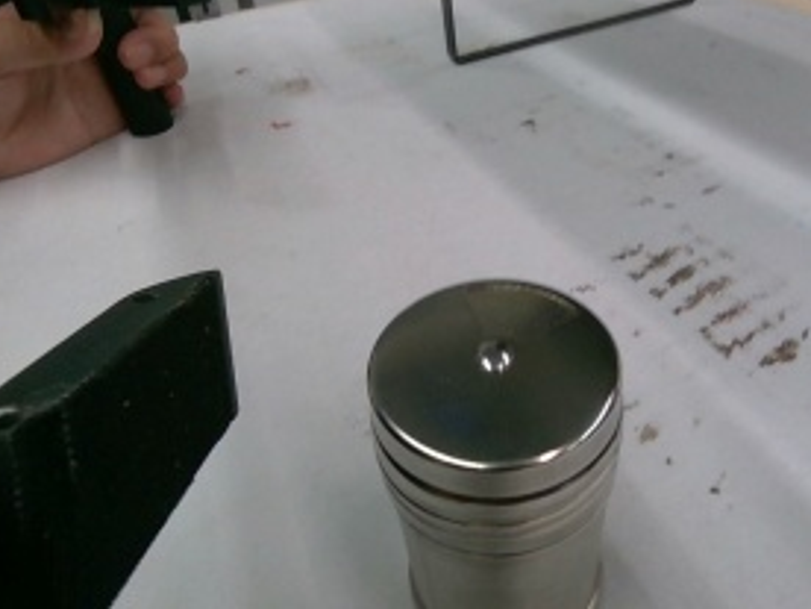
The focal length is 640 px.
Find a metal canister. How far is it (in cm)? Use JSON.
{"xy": [498, 360], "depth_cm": 10.1}
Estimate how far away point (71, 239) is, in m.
0.28
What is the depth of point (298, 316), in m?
0.23
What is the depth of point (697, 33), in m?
0.42
